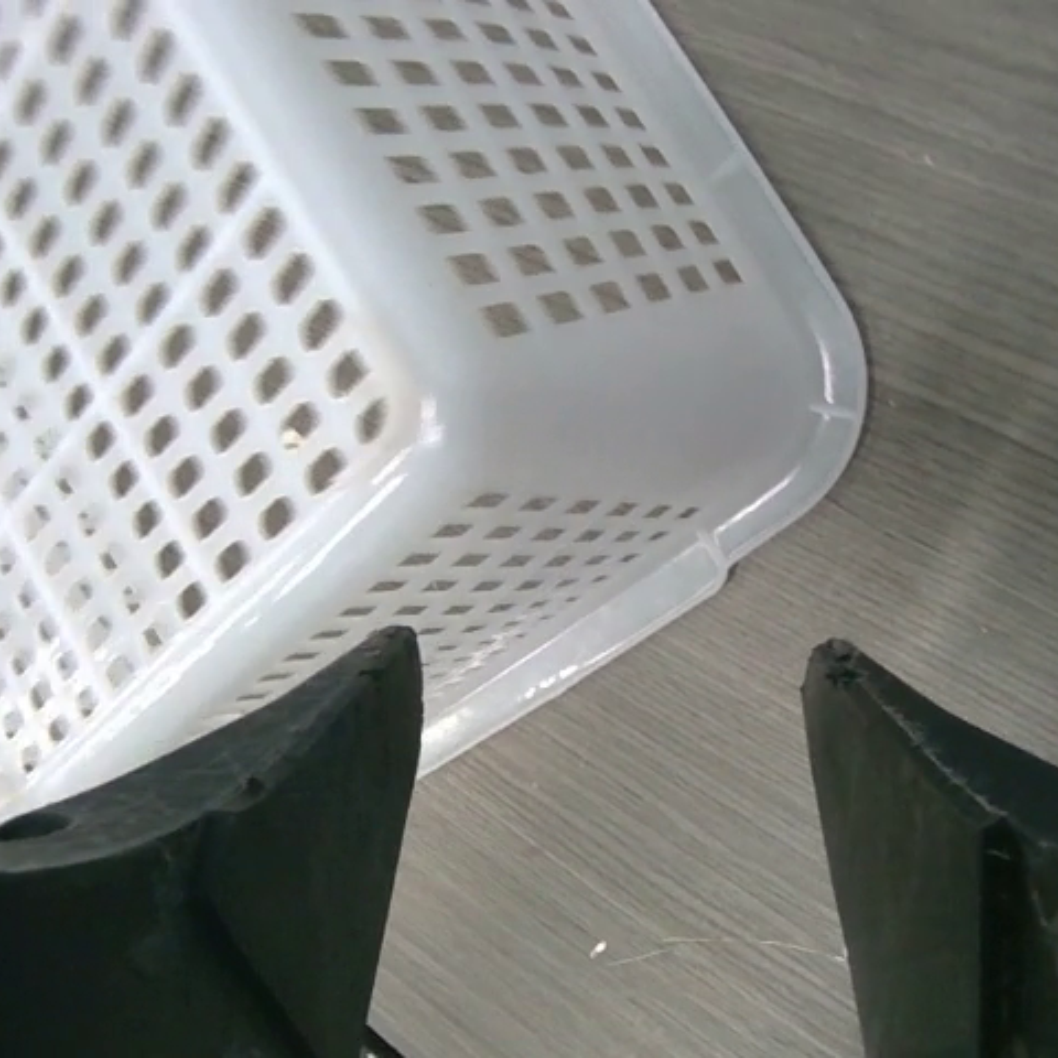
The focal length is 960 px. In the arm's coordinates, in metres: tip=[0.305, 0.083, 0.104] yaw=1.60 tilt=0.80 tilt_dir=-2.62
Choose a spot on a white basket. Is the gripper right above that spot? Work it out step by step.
White basket: pixel (281, 325)
Where the gripper would land: (788, 547)
Offset right in the image ≈ -0.062 m
Offset up in the image ≈ 0.052 m
Image right, in the arm's axes = (cos(yaw), sin(yaw)) = (cos(1.60), sin(1.60)) = (-0.029, 1.000)
Image up, in the arm's axes = (-sin(yaw), cos(yaw)) = (-1.000, -0.029)
Move = offset right × image right + offset up × image up = -0.062 × (-0.029, 1.000) + 0.052 × (-1.000, -0.029) = (-0.050, -0.064) m
Goal = tip + move = (0.305, 0.083) + (-0.050, -0.064) = (0.255, 0.019) m
Length of the move = √((-0.050)² + (-0.064)²) = 0.081 m
Lined up (within 0.02 m)? 0.081 ≥ 0.02, so no
